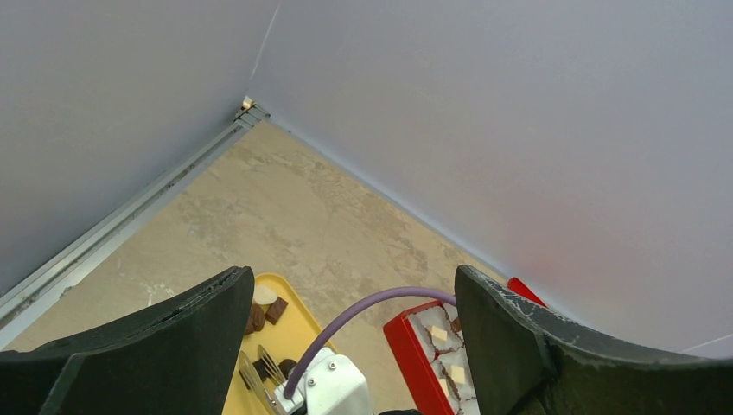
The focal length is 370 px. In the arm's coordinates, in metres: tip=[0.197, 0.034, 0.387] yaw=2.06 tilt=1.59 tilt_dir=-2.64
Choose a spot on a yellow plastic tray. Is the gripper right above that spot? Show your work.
Yellow plastic tray: pixel (286, 337)
Spot straight below the gripper: below the picture
Error right in the picture ≈ 0.086 m
Error up in the picture ≈ 0.146 m
Picture right, in the arm's axes = (cos(yaw), sin(yaw)) = (cos(2.06), sin(2.06)) = (-0.470, 0.883)
Picture up, in the arm's axes = (-sin(yaw), cos(yaw)) = (-0.883, -0.470)
Move = error right * picture right + error up * picture up = 0.086 * (-0.470, 0.883) + 0.146 * (-0.883, -0.470) = (-0.169, 0.007) m
Target = tip + move = (0.197, 0.034) + (-0.169, 0.007) = (0.028, 0.041) m
Distance to move = sqrt((-0.169)^2 + 0.007^2) = 0.169 m
Lined up (within 0.02 m)? 0.169 >= 0.02, so no
